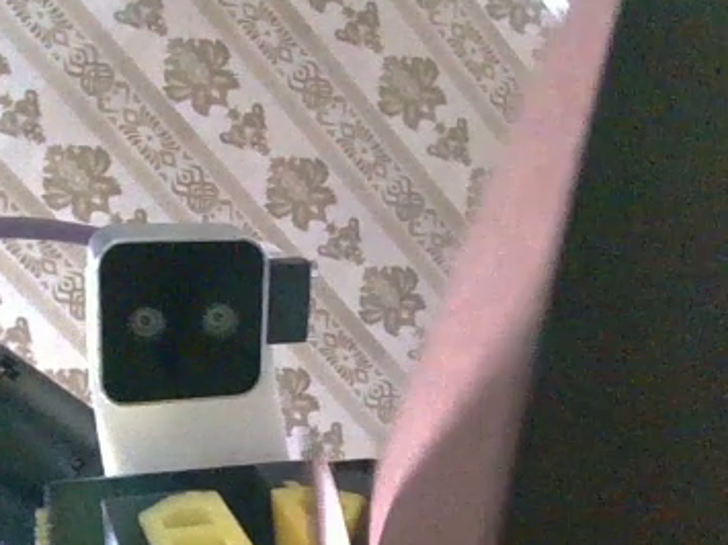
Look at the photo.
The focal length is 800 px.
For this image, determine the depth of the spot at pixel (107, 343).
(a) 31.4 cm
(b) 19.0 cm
b
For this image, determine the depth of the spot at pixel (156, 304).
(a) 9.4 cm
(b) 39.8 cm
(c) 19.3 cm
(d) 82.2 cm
c
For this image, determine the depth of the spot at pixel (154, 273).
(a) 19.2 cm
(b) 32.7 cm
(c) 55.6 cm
a
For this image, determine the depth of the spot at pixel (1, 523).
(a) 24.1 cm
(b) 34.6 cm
a
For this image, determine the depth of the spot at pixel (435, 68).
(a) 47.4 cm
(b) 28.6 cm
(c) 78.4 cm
c
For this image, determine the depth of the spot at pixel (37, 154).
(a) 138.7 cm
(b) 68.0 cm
b
